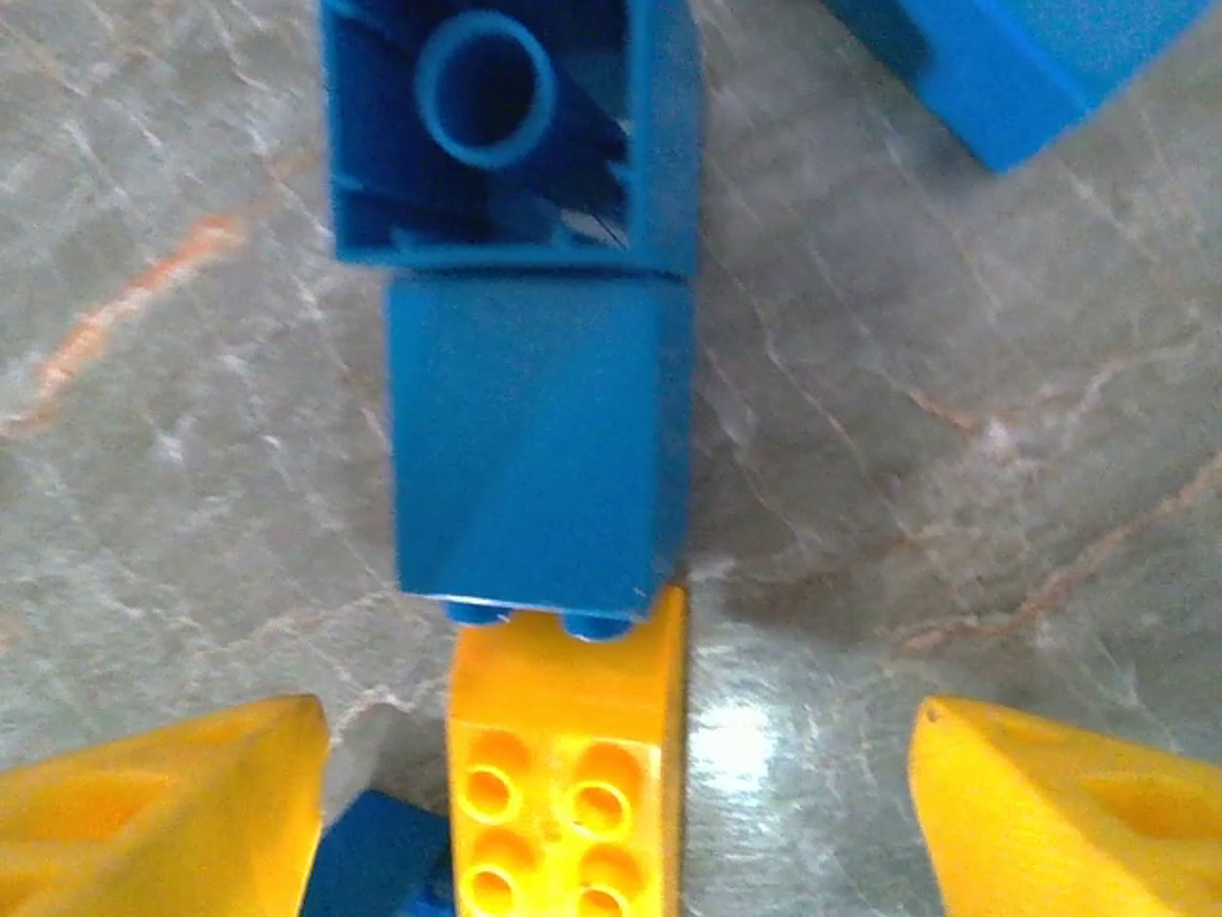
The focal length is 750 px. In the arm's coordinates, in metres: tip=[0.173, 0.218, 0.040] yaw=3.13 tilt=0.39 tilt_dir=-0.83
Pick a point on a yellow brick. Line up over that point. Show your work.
Yellow brick: pixel (564, 765)
Going straight down, the gripper lands at: (637, 701)
Error right in the image ≈ -0.009 m
Error up in the image ≈ -0.009 m
Image right, in the arm's axes = (cos(yaw), sin(yaw)) = (cos(3.13), sin(3.13)) = (-1.000, 0.012)
Image up, in the arm's axes = (-sin(yaw), cos(yaw)) = (-0.012, -1.000)
Move = error right * image right + error up * image up = -0.009 * (-1.000, 0.012) + (-0.009) * (-0.012, -1.000) = (0.009, 0.009) m
Target = tip + move = (0.173, 0.218) + (0.009, 0.009) = (0.182, 0.227) m
Length of the move = sqrt(0.009^2 + 0.009^2) = 0.013 m
Already lined up (within 0.02 m)? 0.013 < 0.02, so yes
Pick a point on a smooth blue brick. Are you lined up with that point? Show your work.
Smooth blue brick: pixel (535, 430)
Going straight down, the gripper lands at: (637, 701)
Error right in the image ≈ -0.008 m
Error up in the image ≈ 0.038 m
Image right, in the arm's axes = (cos(yaw), sin(yaw)) = (cos(3.13), sin(3.13)) = (-1.000, 0.012)
Image up, in the arm's axes = (-sin(yaw), cos(yaw)) = (-0.012, -1.000)
Move = error right * image right + error up * image up = -0.008 * (-1.000, 0.012) + 0.038 * (-0.012, -1.000) = (0.008, -0.038) m
Target = tip + move = (0.173, 0.218) + (0.008, -0.038) = (0.181, 0.180) m
Length of the move = sqrt(0.008^2 + (-0.038)^2) = 0.039 m
Lined up (within 0.02 m)? 0.039 >= 0.02, so no
